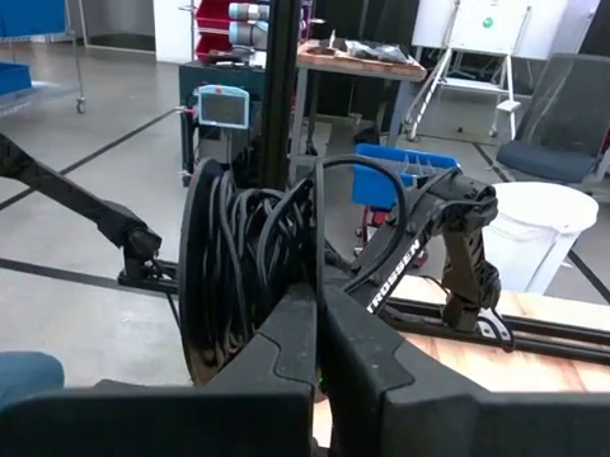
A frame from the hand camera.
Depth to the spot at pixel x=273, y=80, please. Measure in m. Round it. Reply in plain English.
It's about 0.6 m away.
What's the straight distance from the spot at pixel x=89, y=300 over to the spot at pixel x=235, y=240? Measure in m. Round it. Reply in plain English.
Looks like 2.0 m.
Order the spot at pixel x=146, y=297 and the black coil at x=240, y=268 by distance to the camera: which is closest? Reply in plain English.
The closer one is the black coil at x=240, y=268.
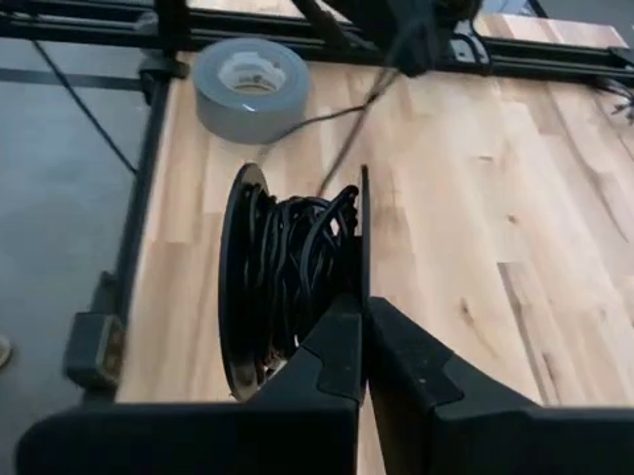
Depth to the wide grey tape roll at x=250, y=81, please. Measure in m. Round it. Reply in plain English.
It's about 0.5 m away.
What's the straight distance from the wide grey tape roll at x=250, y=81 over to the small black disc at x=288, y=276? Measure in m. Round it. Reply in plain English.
Looks like 0.4 m.
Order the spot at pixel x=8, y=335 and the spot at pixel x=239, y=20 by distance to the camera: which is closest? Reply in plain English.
The closer one is the spot at pixel x=239, y=20.
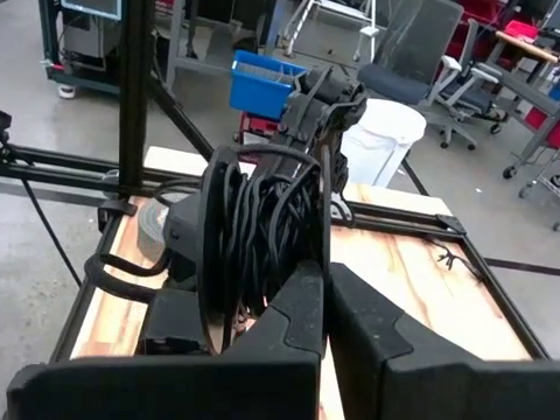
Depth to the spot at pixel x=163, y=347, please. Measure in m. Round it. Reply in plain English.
It's about 0.2 m away.
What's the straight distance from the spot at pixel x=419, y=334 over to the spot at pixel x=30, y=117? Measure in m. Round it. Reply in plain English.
Looks like 2.6 m.
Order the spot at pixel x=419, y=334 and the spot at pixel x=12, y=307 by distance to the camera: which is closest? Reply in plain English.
The closer one is the spot at pixel x=419, y=334.
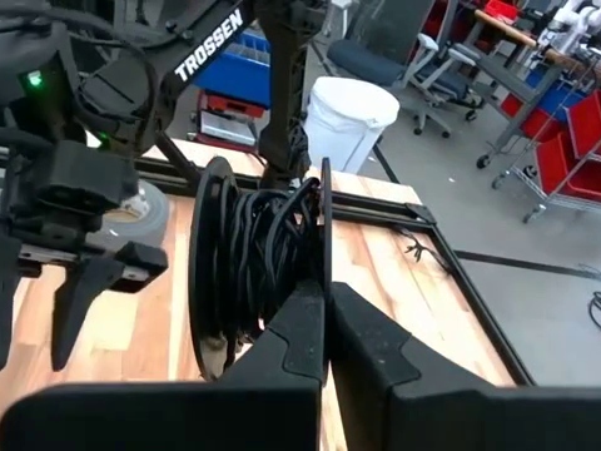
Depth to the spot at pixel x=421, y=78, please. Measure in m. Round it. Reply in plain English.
It's about 3.5 m away.
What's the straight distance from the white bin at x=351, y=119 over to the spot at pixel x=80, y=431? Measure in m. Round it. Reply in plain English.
Looks like 1.9 m.
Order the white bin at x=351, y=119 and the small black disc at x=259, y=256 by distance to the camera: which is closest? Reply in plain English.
The closer one is the small black disc.
